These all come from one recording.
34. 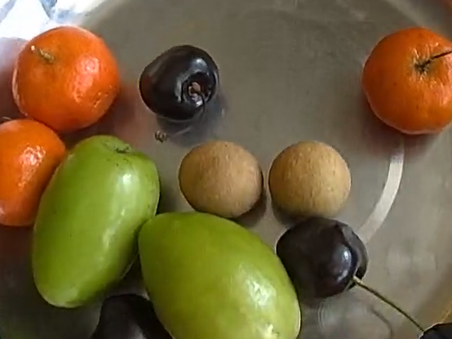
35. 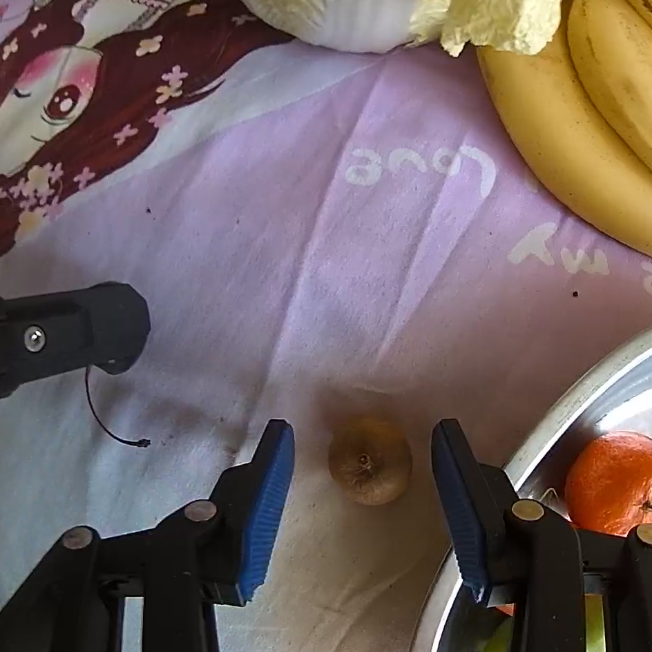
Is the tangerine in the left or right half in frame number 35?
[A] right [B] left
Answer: A
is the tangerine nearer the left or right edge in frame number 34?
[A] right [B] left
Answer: A
